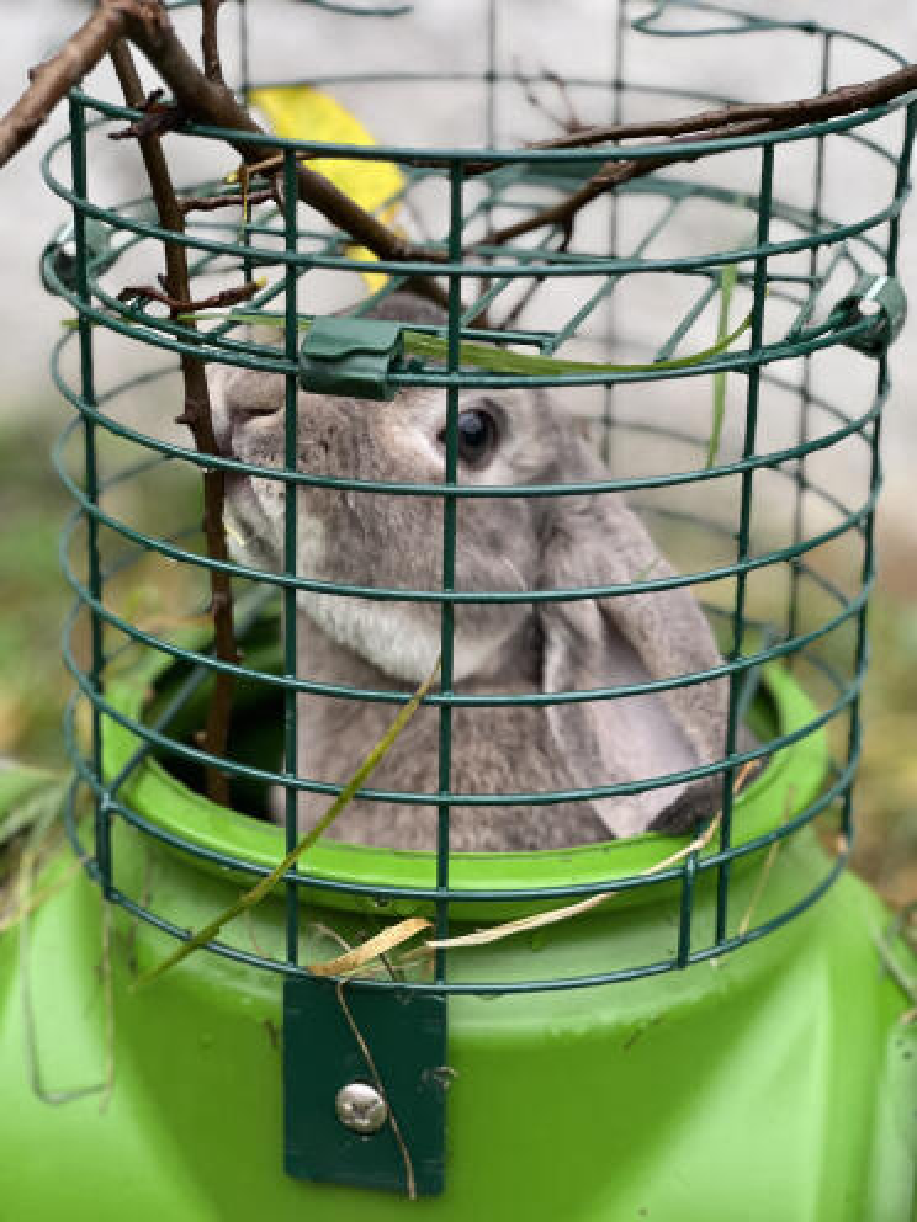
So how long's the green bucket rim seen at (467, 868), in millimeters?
184
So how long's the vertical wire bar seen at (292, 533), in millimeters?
196
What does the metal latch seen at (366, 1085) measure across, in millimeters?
42
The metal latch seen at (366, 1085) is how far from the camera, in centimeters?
69.2
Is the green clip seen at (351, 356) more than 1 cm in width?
Yep.
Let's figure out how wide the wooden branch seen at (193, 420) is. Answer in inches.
0.3
